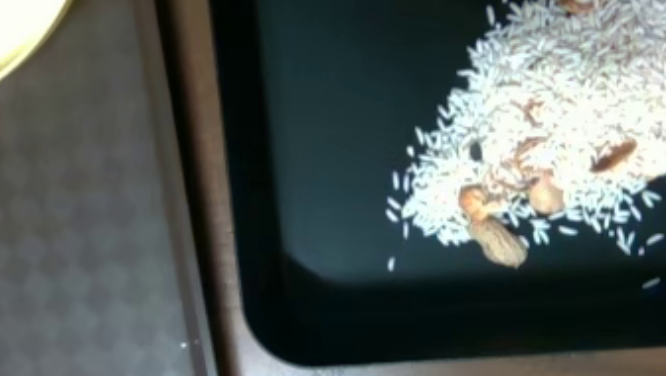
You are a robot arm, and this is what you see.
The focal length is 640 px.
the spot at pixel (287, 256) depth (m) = 0.27
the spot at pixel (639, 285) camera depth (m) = 0.26
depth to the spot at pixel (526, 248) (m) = 0.26
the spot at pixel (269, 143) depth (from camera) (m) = 0.27
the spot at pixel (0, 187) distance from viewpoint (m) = 0.28
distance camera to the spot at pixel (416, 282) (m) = 0.27
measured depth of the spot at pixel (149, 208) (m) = 0.27
